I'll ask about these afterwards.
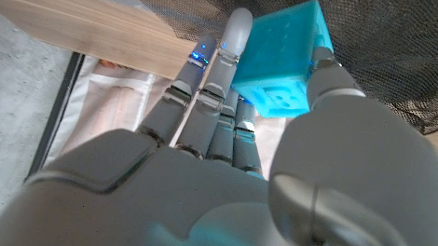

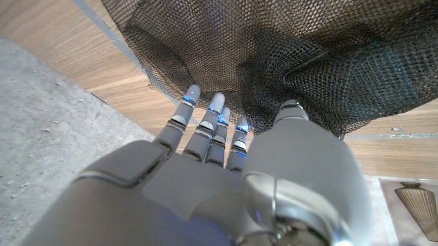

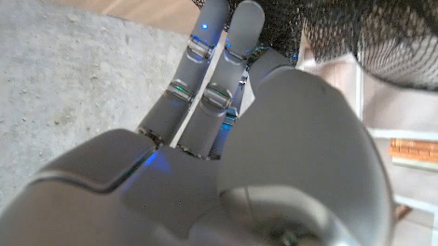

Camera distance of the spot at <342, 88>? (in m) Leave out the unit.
0.58
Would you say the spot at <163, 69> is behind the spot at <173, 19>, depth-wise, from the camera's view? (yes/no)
Yes
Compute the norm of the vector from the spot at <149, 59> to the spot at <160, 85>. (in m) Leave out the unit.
0.06
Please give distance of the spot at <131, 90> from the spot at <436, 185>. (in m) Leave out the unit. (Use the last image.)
0.72
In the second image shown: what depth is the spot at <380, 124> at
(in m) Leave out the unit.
0.29
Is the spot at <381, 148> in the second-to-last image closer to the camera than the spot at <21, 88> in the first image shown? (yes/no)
Yes
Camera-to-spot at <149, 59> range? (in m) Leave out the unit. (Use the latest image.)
0.49
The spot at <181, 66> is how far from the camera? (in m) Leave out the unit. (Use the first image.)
0.47
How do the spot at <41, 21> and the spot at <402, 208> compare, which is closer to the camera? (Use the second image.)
spot at <41, 21>
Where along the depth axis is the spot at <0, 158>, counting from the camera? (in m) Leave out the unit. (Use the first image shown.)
0.58
